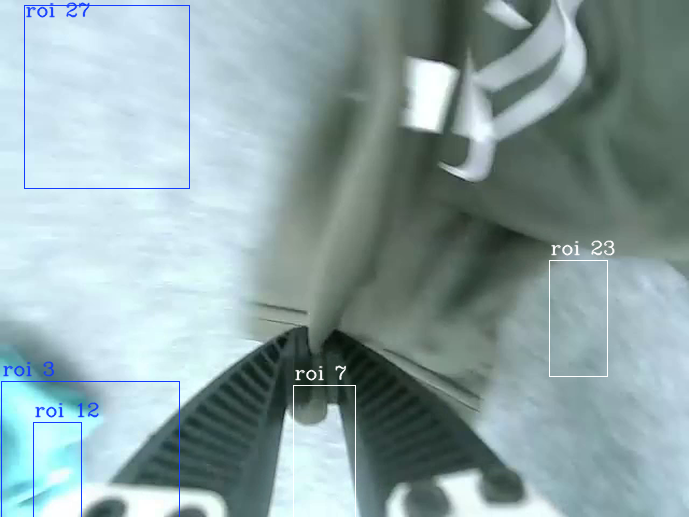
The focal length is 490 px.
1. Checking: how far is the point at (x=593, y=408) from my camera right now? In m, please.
0.220
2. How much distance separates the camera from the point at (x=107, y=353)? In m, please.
0.250
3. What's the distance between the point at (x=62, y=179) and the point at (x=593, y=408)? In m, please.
0.265
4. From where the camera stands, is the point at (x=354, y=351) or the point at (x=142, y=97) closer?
point at (x=354, y=351)
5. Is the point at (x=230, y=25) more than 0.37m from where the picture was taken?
no
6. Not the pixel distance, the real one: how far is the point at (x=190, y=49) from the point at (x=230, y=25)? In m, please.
0.020
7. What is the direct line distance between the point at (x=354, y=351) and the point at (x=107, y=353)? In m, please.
0.178
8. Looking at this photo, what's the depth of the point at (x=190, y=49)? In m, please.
0.202
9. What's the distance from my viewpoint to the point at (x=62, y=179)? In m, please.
0.231
